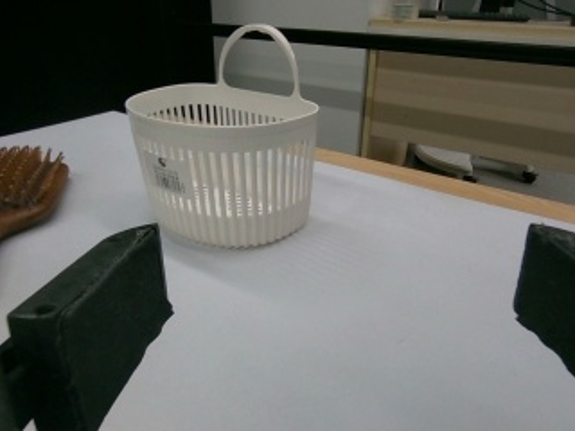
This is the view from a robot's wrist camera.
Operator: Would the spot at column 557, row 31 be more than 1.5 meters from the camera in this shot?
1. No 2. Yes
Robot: 1. No
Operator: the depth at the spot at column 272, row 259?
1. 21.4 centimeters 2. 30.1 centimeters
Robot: 2. 30.1 centimeters
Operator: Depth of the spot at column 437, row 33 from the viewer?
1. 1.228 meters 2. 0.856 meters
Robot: 1. 1.228 meters
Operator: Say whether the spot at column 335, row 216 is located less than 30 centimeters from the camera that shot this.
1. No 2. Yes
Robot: 1. No
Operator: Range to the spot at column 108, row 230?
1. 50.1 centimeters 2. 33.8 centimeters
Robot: 2. 33.8 centimeters
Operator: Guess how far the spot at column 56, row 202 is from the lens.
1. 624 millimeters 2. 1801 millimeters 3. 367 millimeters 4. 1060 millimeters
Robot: 3. 367 millimeters
